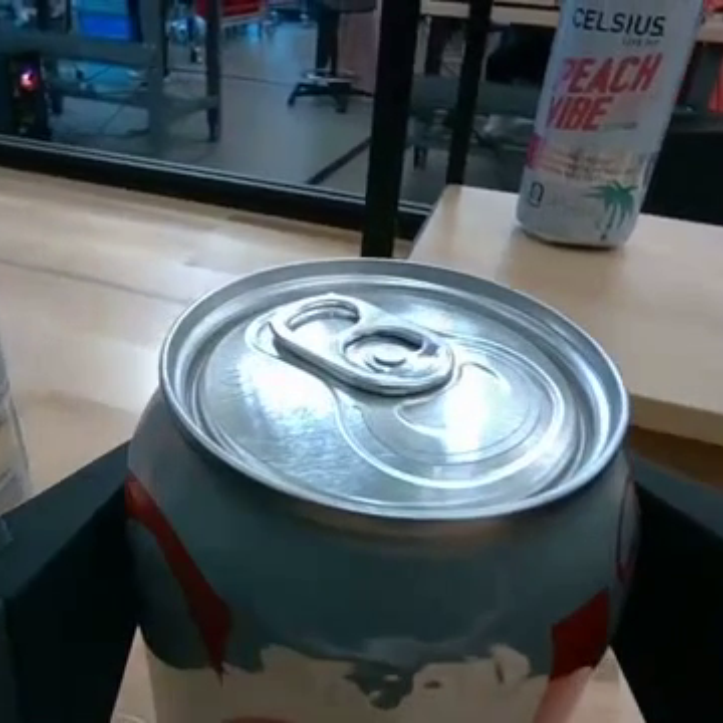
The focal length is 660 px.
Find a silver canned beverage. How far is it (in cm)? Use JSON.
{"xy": [382, 495], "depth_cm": 6.4}
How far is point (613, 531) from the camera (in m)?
0.071
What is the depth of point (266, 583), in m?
0.064
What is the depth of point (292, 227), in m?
0.438
